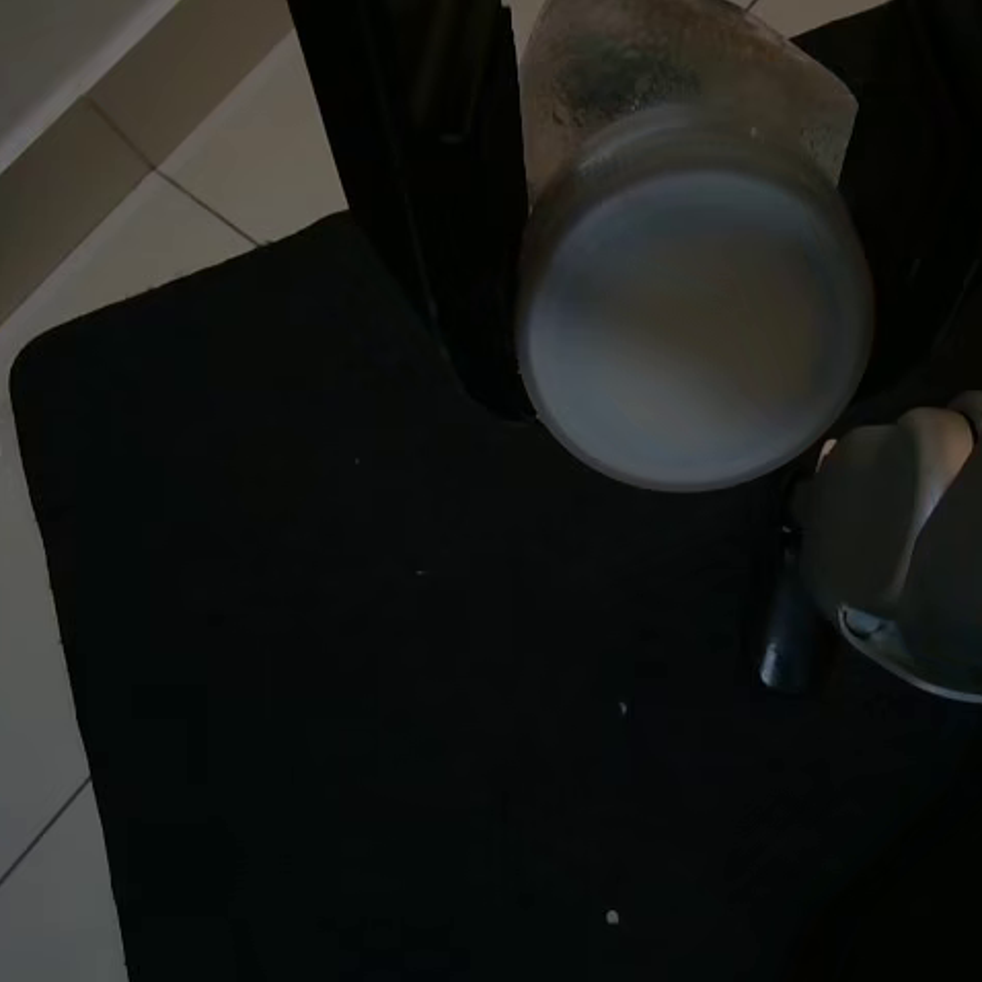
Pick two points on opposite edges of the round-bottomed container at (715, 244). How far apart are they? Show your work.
Real size: about 3.2 cm
Opposite edges: (522, 244), (859, 244)
Size in the image = 859 - 522 = 337 px
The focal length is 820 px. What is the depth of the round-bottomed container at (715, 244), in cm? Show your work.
Distance = focal length * real size / size in the image = 820 * 3.2 / 337 = 7.8 cm
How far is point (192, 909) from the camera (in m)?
0.524
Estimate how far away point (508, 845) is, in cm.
51.5
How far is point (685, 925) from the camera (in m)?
0.493
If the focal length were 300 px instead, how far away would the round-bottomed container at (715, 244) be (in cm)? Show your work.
Distance = focal length * real size / size in the image = 300 * 3.2 / 337 = 2.8 cm
